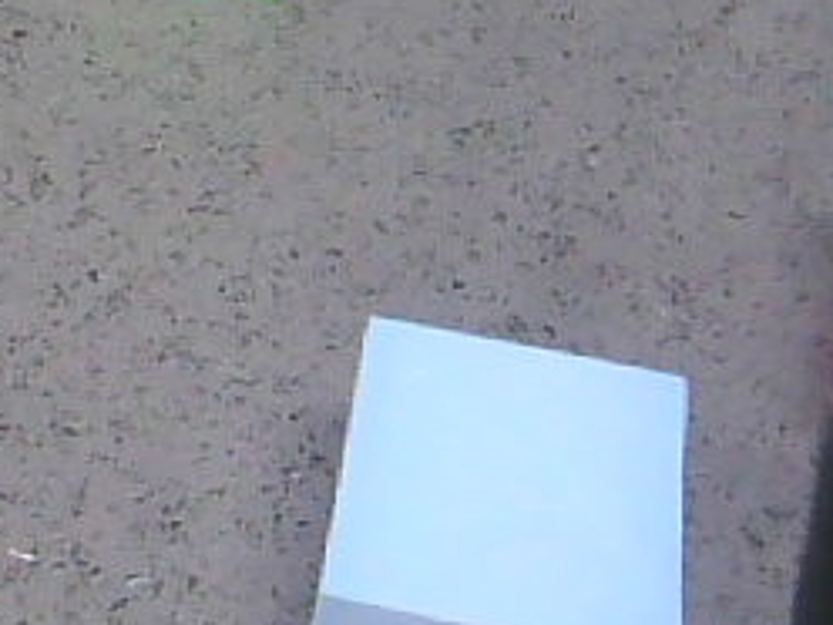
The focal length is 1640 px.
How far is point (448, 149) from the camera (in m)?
0.43
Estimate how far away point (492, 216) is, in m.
0.41
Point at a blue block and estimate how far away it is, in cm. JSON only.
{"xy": [502, 579], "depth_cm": 28.0}
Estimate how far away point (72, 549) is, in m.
0.34
